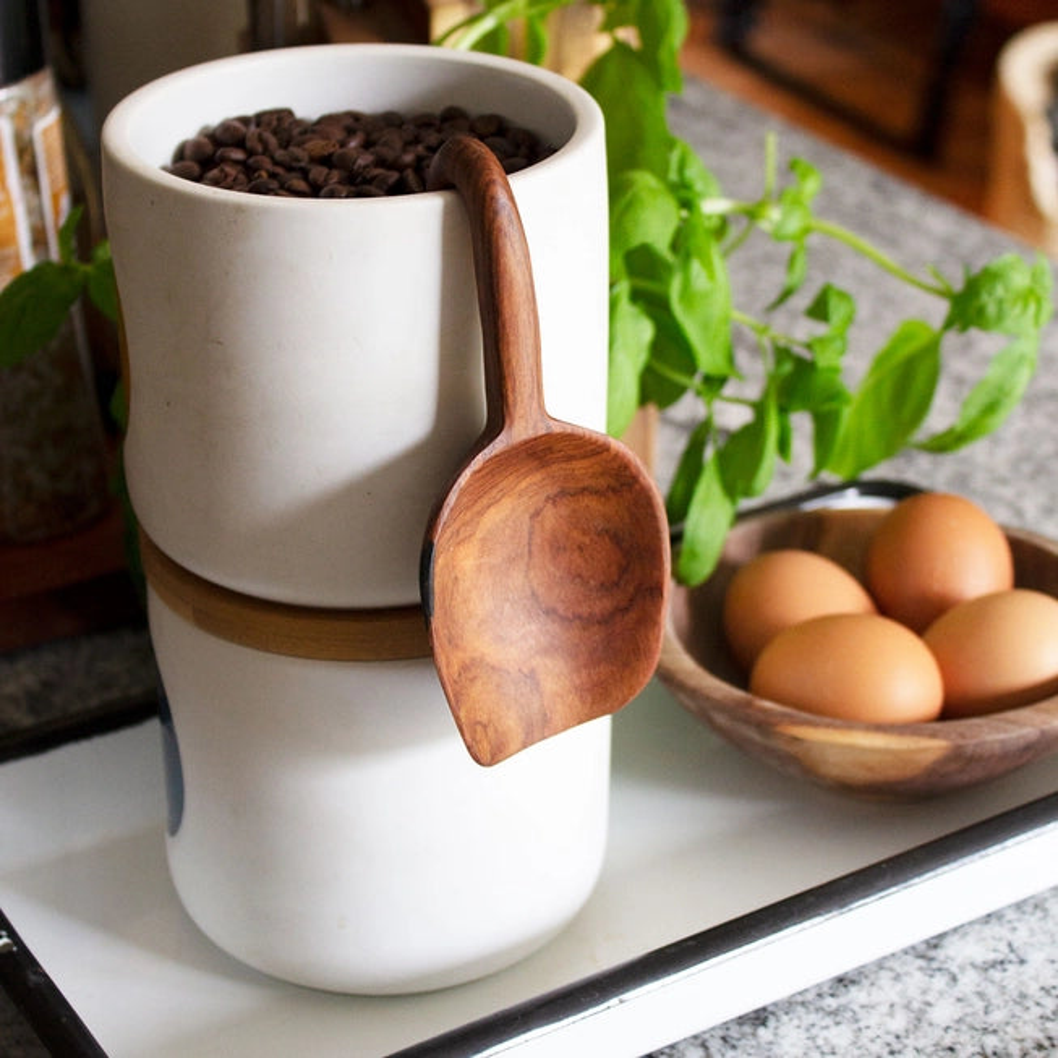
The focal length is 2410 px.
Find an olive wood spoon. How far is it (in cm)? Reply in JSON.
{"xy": [533, 525], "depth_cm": 62.2}
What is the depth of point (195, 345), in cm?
60.2
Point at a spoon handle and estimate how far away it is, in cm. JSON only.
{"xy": [499, 287], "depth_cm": 57.6}
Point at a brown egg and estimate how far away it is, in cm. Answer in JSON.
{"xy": [851, 671], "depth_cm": 73.6}
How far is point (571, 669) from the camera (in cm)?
64.1
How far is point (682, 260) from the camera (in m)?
0.742
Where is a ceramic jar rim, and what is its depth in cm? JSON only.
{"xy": [290, 59], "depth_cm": 66.6}
